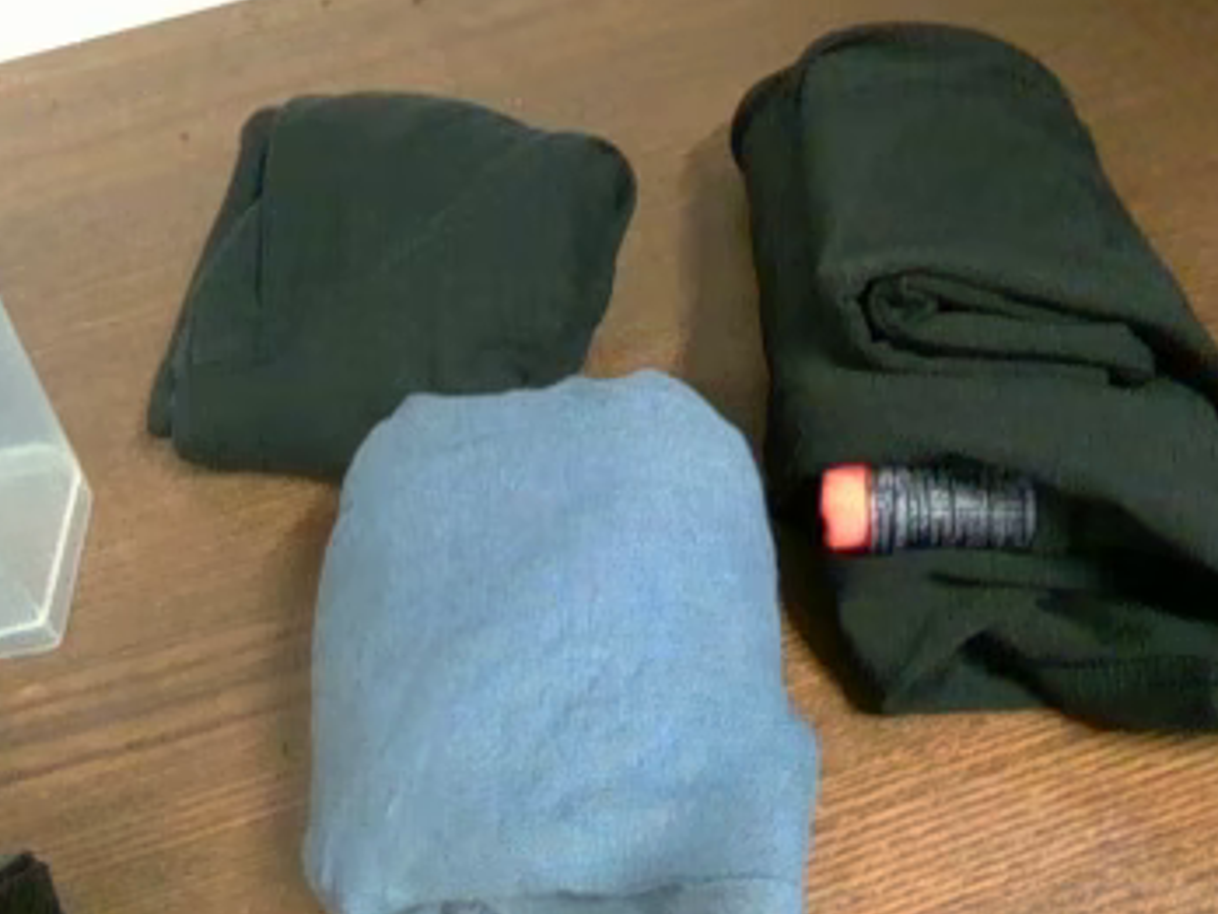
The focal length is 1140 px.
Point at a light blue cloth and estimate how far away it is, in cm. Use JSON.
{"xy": [561, 779], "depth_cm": 18.4}
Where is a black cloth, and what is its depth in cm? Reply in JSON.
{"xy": [988, 341], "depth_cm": 25.8}
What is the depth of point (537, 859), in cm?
18.2
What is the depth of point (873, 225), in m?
0.273
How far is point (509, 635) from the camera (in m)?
0.198
